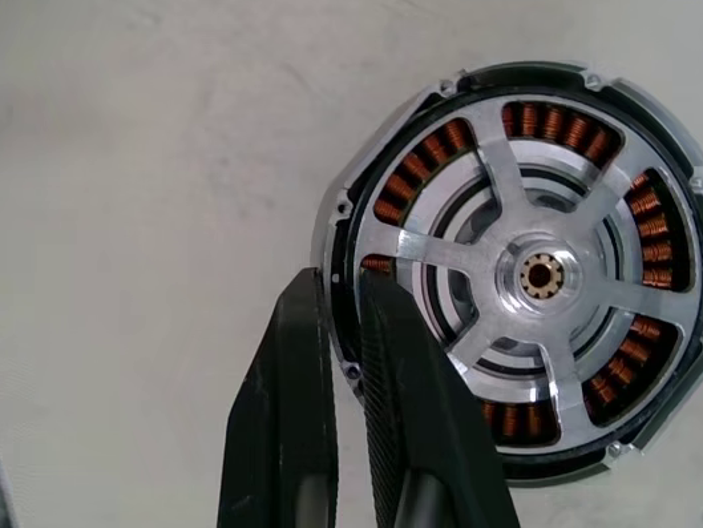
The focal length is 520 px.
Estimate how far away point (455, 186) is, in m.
0.099
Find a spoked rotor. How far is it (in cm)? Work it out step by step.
Pixel: (544, 278)
Endpoints: (513, 64), (513, 478)
Size in pixels = 478 - 64 = 414 px
Actual size ≈ 7.7 cm
Depth = focal length · actual size / size in pixels = 520 · 7.7 / 414 = 9.7 cm
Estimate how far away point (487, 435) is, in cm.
6.3
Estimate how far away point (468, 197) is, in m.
0.100
